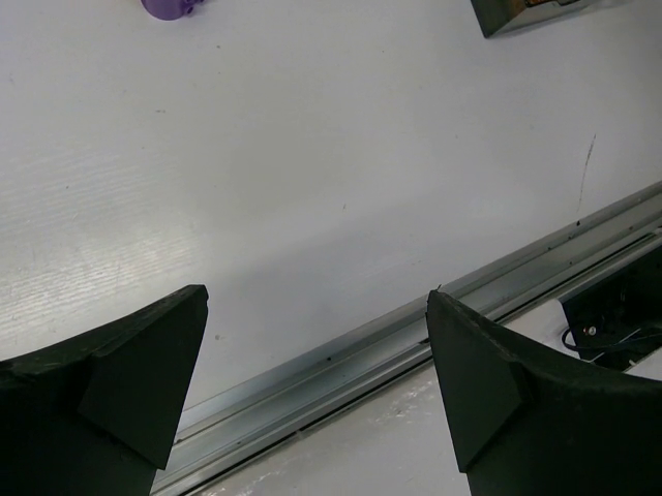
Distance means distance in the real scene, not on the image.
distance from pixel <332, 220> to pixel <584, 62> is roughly thirty-seven centimetres
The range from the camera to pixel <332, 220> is thirty-eight centimetres.
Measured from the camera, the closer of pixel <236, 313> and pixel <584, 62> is pixel <236, 313>.
